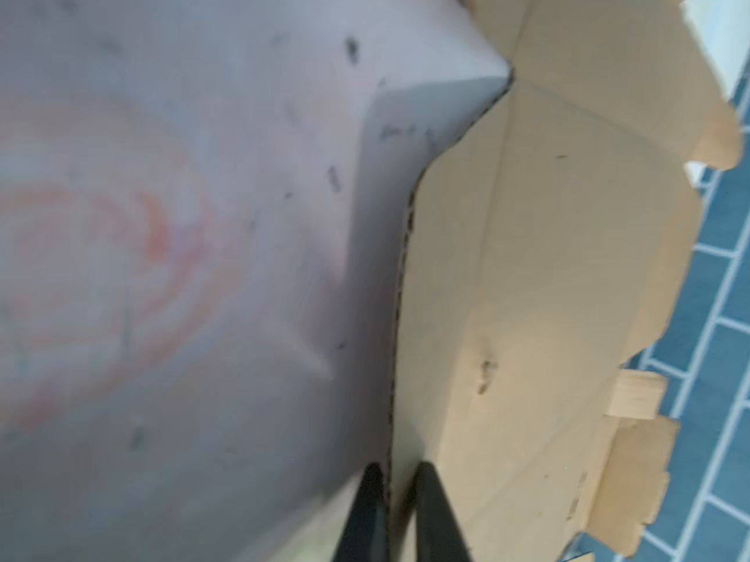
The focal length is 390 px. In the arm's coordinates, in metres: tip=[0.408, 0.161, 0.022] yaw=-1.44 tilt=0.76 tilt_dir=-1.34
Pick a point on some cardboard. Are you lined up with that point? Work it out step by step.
Cardboard: pixel (554, 224)
Going straight down, the gripper lands at: (364, 458)
Error right in the picture ≈ 0.083 m
Error up in the picture ≈ 0.041 m
Picture right, in the arm's axes = (cos(yaw), sin(yaw)) = (cos(-1.44), sin(-1.44)) = (0.130, -0.991)
Picture up, in the arm's axes = (-sin(yaw), cos(yaw)) = (0.991, 0.130)
Move = error right · picture right + error up · picture up = 0.083 · (0.130, -0.991) + 0.041 · (0.991, 0.130) = (0.051, -0.077) m
Target = tip + move = (0.408, 0.161) + (0.051, -0.077) = (0.459, 0.084) m
Length of the move = √(0.051² + (-0.077)²) = 0.092 m
Lined up (within 0.02 m)? 0.092 ≥ 0.02, so no
